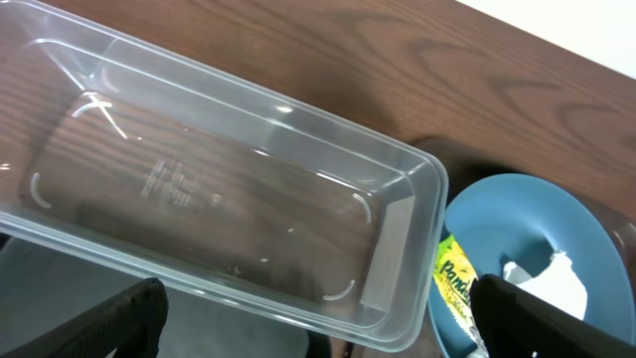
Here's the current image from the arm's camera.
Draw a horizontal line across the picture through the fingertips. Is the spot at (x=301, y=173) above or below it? above
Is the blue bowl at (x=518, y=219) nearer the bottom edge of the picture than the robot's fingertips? no
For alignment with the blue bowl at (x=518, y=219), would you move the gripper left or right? right
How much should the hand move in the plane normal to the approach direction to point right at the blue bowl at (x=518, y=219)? right: 202 mm, down: 108 mm
